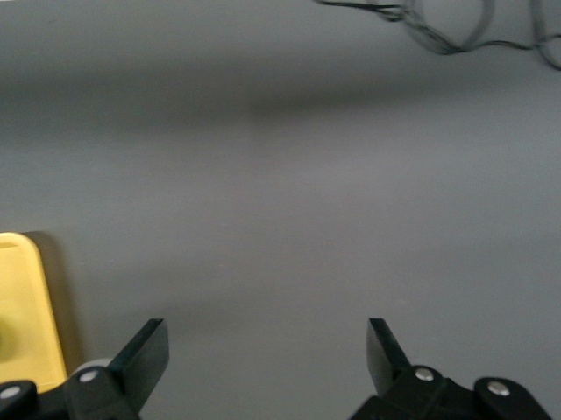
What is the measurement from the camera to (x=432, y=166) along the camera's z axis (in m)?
0.527

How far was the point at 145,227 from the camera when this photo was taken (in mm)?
504

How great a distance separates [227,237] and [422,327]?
349 mm

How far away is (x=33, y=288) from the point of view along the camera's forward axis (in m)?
0.499

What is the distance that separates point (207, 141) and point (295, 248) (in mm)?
209

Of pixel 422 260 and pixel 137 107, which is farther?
pixel 422 260

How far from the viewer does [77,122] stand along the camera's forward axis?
0.485 metres

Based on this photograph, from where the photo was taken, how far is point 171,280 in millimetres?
514

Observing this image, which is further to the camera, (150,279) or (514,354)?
(514,354)

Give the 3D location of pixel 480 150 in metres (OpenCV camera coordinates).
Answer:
(0.312, -0.097, 0.531)

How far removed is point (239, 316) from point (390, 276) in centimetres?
24.6

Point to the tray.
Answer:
[22, 306]

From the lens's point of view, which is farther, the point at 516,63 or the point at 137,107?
the point at 516,63

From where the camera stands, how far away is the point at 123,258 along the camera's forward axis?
50.6 cm

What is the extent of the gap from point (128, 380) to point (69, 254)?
0.465 m

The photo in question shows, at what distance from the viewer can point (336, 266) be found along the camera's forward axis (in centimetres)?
53.0

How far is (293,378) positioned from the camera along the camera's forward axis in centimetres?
54.2

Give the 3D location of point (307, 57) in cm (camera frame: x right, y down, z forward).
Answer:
(3.6, -22.8, 49.9)
